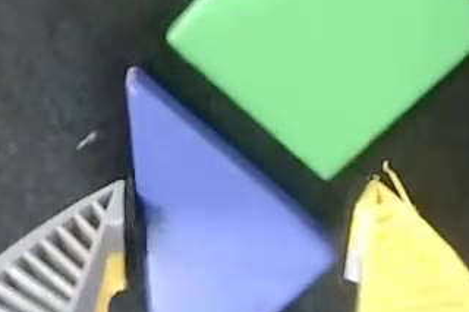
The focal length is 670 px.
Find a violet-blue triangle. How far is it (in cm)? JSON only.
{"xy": [210, 243], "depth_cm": 11.1}
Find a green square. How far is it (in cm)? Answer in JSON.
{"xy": [331, 15], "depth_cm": 9.7}
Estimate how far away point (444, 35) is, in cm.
9.7
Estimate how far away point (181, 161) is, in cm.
10.7
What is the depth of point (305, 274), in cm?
11.0
